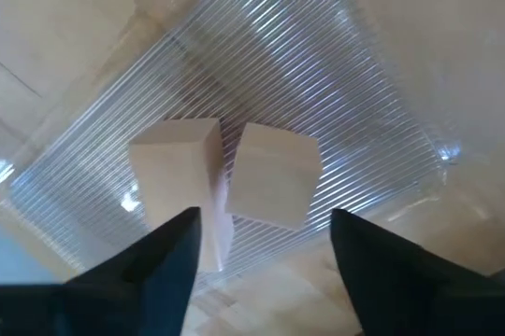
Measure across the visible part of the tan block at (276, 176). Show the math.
Actual size ~ 2.8 cm
Endpoints: (234, 165), (315, 186)
Apparent size = sqrt((315 - 234)**2 + (186 - 165)**2) = 84 px
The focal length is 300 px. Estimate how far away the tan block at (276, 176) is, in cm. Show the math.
Depth = focal length * actual size / apparent size = 300 * 2.8 / 84 = 10.0 cm
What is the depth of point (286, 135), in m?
0.120
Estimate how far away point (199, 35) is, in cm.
11.1
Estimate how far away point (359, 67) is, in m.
0.109
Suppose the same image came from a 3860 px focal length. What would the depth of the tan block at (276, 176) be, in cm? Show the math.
Depth = focal length * actual size / apparent size = 3860 * 2.8 / 84 = 128.7 cm
